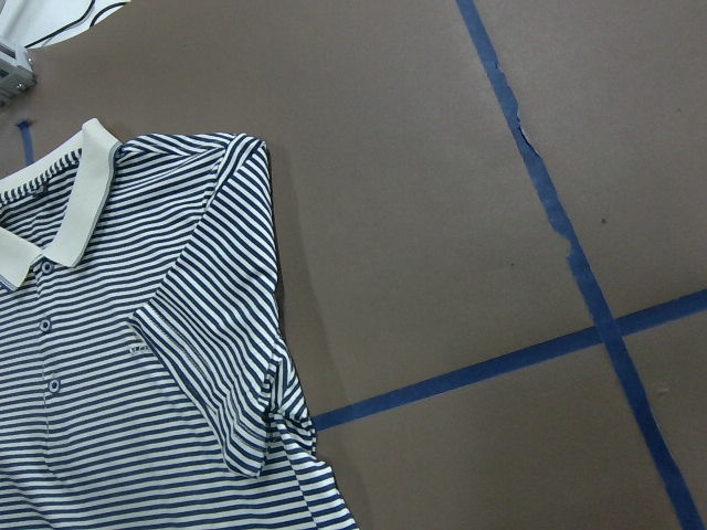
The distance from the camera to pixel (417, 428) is 304 mm.
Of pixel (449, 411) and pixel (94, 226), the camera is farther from pixel (94, 226).
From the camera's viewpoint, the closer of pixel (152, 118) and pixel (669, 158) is pixel (669, 158).
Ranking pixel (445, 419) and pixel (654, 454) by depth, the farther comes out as pixel (445, 419).
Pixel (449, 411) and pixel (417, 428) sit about 22 mm from each other.
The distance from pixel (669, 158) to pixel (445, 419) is 193 mm.
